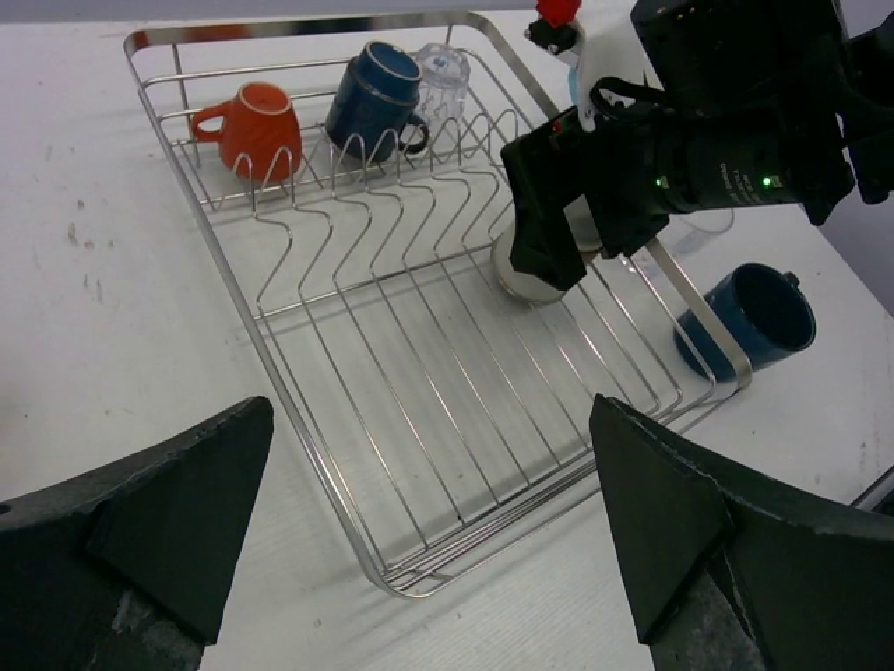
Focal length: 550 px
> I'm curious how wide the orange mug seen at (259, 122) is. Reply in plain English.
The width across the orange mug seen at (259, 122) works out to 70 millimeters.
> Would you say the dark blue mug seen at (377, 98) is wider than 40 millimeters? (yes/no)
Yes
